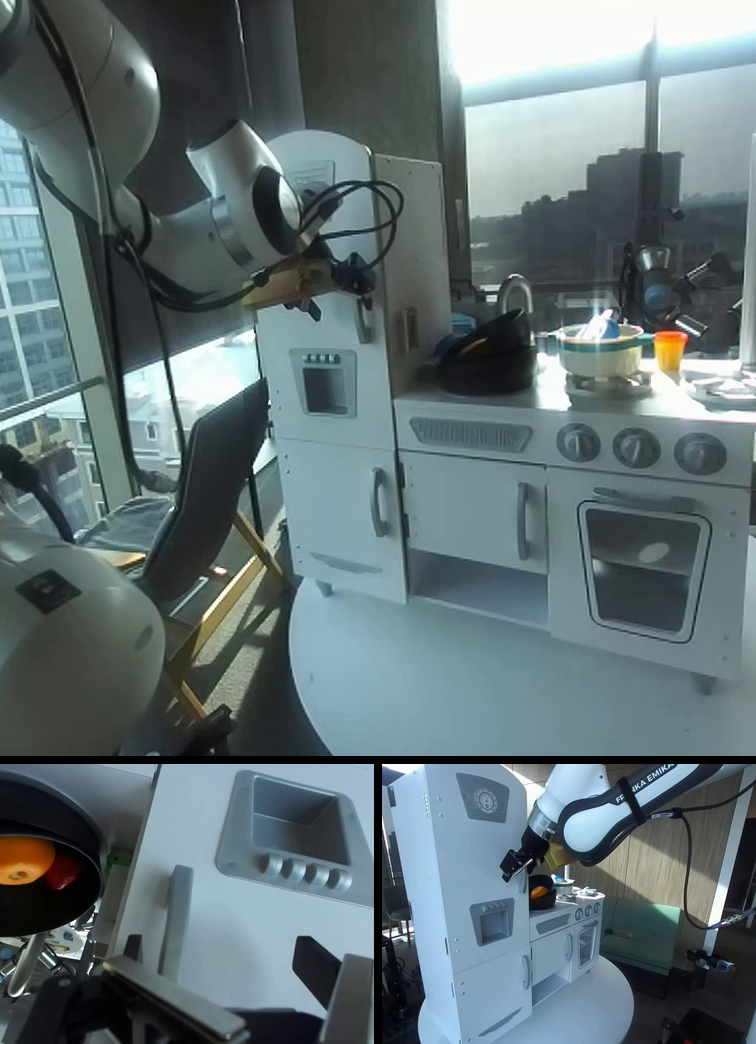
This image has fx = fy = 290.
Input: Check if the spot at (356, 871) is closer to camera than the spot at (291, 823).
Output: yes
Input: How much distance separates the camera from the spot at (354, 833)? I need it in centimetres. Round it. Tell me briefly.
Output: 28cm or so.
Input: How far from the camera would you say the spot at (253, 883) is? I need it in centimetres. Round it. Answer in a sentence.
Output: It's about 23cm away.
Input: In this picture, how far from the camera is the spot at (194, 959)? I need it in centimetres. Round it. Answer in a sentence.
Output: Its depth is about 19cm.
Input: Which would the camera see as farther away: the spot at (271, 906) or the spot at (362, 848)? Answer in a sentence.
Output: The spot at (362, 848) is further away.
